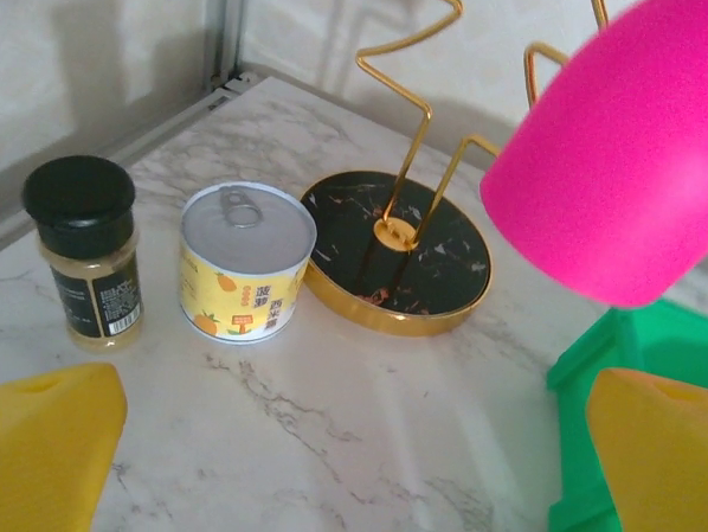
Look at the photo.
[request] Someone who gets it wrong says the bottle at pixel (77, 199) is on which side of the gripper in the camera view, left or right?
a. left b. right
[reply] b
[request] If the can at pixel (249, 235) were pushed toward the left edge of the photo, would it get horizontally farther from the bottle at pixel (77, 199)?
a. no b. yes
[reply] a
